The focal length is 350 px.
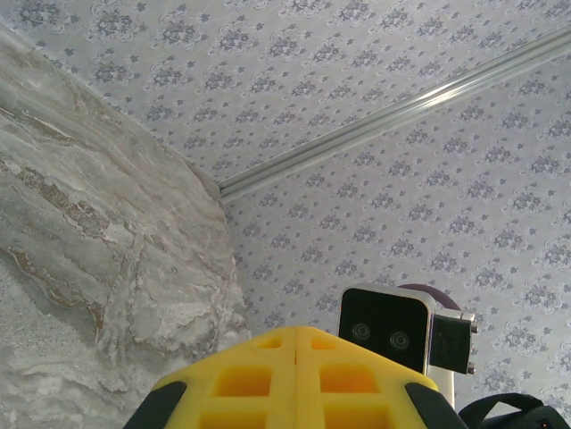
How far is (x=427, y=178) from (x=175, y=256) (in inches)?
22.10

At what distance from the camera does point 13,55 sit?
1.403 ft

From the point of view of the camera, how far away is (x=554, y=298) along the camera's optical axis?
639mm

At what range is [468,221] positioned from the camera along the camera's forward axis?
730 mm

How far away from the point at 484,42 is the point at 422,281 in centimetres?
51.8

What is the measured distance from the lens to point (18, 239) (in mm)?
344

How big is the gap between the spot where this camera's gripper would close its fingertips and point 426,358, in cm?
9.0

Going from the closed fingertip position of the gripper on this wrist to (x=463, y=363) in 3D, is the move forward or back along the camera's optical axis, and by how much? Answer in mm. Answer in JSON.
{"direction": "forward", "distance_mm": 60}

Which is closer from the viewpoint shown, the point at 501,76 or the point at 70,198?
the point at 70,198

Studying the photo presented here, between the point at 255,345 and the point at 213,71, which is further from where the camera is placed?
the point at 213,71

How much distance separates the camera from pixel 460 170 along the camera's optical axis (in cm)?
76.6

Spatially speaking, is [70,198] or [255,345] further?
[70,198]

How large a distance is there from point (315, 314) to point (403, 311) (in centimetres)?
64.3

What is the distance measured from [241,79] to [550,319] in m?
0.716

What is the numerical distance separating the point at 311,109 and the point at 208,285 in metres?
0.432

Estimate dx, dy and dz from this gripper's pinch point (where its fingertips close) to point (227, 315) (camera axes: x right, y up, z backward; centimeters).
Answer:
(-12.1, -15.9, -58.2)

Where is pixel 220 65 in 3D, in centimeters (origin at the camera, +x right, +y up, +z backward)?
(-11.9, 25.7, -60.1)

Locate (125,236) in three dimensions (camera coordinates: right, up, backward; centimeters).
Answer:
(-23.3, -3.0, -49.3)

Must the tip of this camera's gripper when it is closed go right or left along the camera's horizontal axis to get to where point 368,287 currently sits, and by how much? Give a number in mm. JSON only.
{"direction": "right", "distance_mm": 38}

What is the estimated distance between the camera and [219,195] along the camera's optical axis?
2.835 feet

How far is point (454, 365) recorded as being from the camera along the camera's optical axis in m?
0.153

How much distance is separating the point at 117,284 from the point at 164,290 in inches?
3.59

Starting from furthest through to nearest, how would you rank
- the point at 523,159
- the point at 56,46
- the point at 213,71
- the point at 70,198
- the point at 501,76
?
the point at 501,76
the point at 523,159
the point at 213,71
the point at 56,46
the point at 70,198

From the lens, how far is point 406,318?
0.159m

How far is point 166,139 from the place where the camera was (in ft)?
2.382

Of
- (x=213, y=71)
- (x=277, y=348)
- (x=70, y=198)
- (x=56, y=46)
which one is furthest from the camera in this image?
(x=213, y=71)

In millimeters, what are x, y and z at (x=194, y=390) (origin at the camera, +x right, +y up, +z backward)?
(-17, -30, -61)
